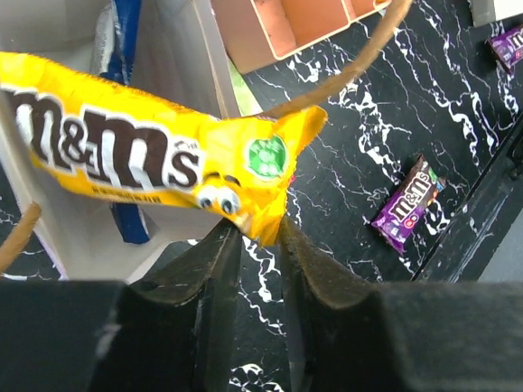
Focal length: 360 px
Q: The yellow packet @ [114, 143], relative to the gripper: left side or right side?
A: Left
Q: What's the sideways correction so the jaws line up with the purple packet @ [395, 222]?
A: 17.1 centimeters to the right
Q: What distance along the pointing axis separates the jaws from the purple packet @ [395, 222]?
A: 17.0 centimeters
